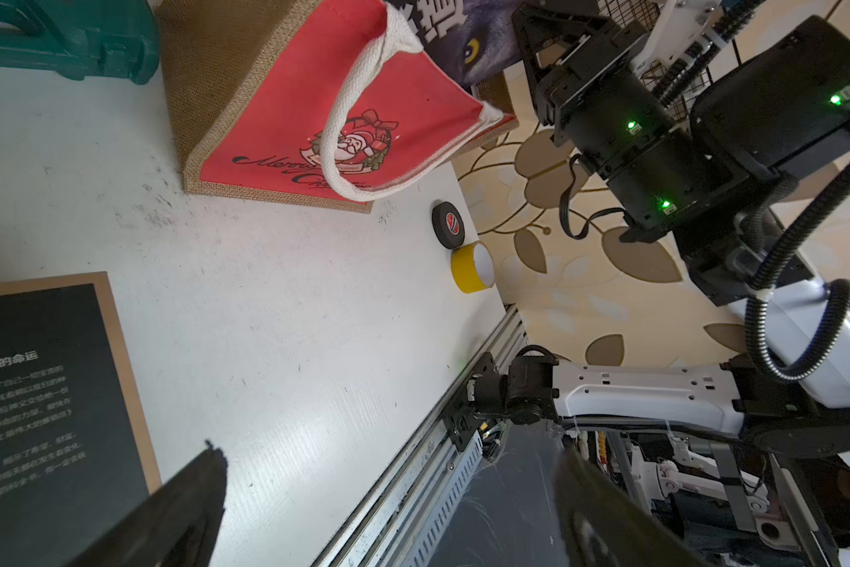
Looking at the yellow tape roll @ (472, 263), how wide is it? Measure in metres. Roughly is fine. Looks like 0.09 m.
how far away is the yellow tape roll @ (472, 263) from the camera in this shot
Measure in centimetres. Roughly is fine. It's 61 cm away.
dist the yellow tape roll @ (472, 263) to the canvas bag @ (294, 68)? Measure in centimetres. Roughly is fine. About 46 cm.
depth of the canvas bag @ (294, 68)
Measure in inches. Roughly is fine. It's about 9 in away.
